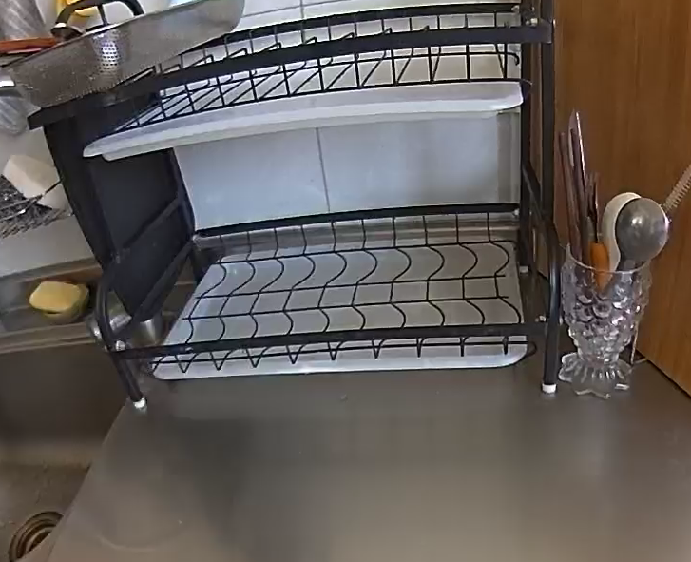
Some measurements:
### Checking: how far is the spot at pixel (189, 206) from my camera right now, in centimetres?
The z-distance from the camera to the spot at pixel (189, 206) is 72.7 centimetres.

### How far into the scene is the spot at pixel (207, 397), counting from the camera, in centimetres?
The spot at pixel (207, 397) is at a depth of 56.5 centimetres.

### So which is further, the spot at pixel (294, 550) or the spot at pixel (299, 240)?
Looking at the spot at pixel (294, 550) and the spot at pixel (299, 240), the one further back is the spot at pixel (299, 240).

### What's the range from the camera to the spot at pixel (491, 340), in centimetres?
The picture puts the spot at pixel (491, 340) at a depth of 50.9 centimetres.

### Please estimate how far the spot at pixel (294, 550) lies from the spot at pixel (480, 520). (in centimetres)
The Euclidean distance from the spot at pixel (294, 550) to the spot at pixel (480, 520) measures 13.8 centimetres.

